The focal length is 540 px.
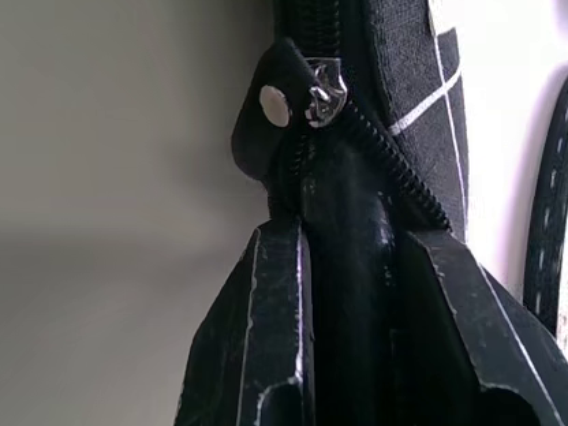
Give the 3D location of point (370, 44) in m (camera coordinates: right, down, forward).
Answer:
(0.015, -0.029, 0.089)

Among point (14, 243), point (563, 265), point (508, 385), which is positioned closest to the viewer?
point (508, 385)

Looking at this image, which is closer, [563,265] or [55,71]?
[55,71]

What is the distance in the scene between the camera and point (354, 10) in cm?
8.8

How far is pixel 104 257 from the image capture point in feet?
0.314

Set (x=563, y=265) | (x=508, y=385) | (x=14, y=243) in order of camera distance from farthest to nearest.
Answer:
1. (x=563, y=265)
2. (x=14, y=243)
3. (x=508, y=385)

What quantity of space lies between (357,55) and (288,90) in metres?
0.014

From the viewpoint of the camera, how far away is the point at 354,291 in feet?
0.262

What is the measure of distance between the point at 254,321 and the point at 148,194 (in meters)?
0.046

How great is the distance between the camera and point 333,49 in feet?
0.294

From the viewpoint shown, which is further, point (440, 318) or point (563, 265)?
point (563, 265)

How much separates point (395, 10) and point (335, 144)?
28 mm

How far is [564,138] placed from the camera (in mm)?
289

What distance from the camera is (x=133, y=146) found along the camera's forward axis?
100 millimetres

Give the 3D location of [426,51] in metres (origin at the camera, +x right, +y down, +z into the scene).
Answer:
(0.029, -0.032, 0.104)

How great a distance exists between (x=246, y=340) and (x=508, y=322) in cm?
3.2

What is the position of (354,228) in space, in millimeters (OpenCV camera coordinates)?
(11, 2, 84)

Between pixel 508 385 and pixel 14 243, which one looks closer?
pixel 508 385

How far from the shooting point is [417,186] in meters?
0.091

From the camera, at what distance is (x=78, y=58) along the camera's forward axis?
9.1 cm

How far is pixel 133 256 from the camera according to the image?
99 mm

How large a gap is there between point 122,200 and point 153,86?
0.88 inches
